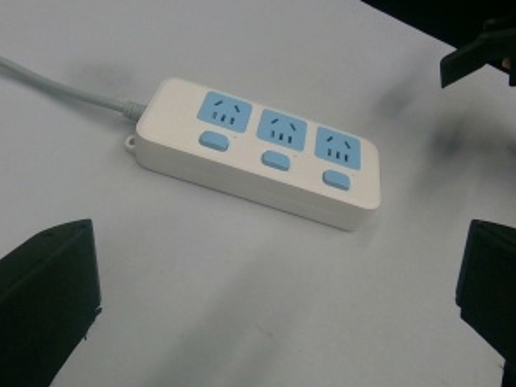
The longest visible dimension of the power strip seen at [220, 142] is 16.4 centimetres.
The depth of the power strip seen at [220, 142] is 24.2 centimetres.
